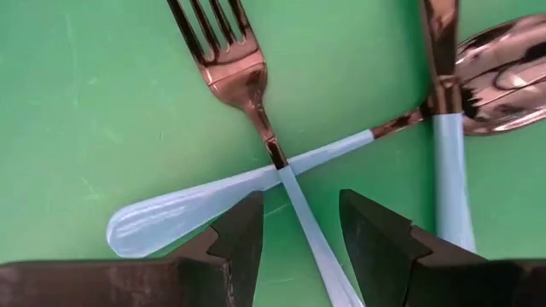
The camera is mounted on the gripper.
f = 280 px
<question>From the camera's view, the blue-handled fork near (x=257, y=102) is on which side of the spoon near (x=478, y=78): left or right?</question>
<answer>left</answer>
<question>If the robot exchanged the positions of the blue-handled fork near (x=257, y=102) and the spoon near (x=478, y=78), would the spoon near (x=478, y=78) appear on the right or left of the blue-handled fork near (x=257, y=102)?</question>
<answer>left</answer>
